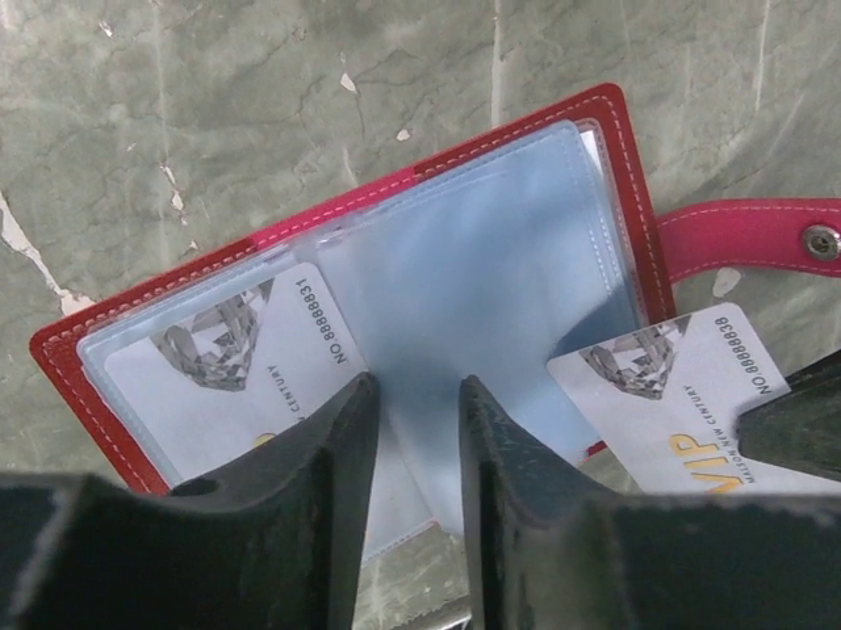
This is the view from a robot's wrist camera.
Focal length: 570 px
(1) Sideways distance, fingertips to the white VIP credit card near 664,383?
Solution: 6.5 centimeters to the right to line up with the white VIP credit card near 664,383.
